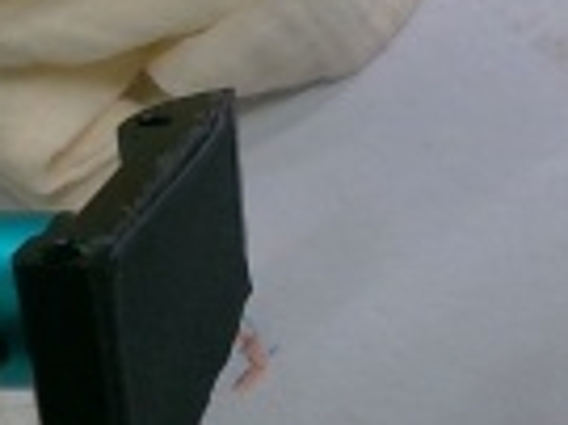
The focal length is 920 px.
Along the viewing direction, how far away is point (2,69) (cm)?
About 18.4cm
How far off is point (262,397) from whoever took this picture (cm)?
About 16.3cm
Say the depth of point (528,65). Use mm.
About 193mm
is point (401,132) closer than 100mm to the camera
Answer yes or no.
No
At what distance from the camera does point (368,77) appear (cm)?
About 19.7cm
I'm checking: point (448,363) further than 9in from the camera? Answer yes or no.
No
